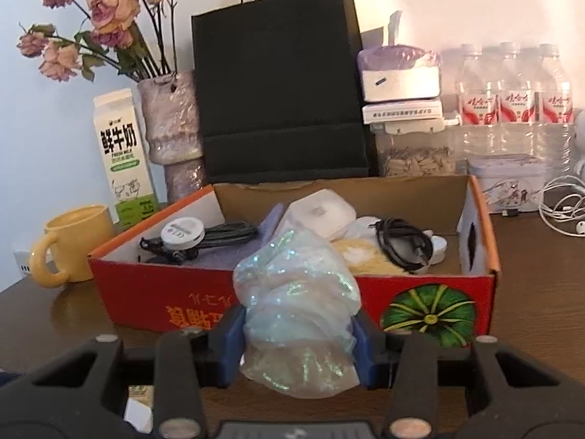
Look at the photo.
**Which side of the milk carton seen at (117, 129) is the black paper bag seen at (279, 91) on in the image, left or right?
A) left
B) right**
B

**Horizontally, relative to the plastic bag seen at (296, 287), is the red box seen at (141, 296) left or right in the picture?
A) right
B) left**
B

**Which vertical direction in the image is the black paper bag seen at (279, 91) from the plastic bag seen at (296, 287)? Choose up or down.
A) up
B) down**
A

**Which vertical direction in the frame gets the red box seen at (141, 296) over to the milk carton seen at (117, 129)?
A) up
B) down**
A

**camera-relative depth of the milk carton seen at (117, 129) versus the red box seen at (141, 296): closer or farther?
A) farther
B) closer**
A

**The plastic bag seen at (296, 287) is where the black paper bag seen at (279, 91) needs to go. Does it have to move closer to the camera or farther from the camera?
A) closer
B) farther**
A

**Does the plastic bag seen at (296, 287) measure more than 9 centimeters in width?
A) No
B) Yes**
A

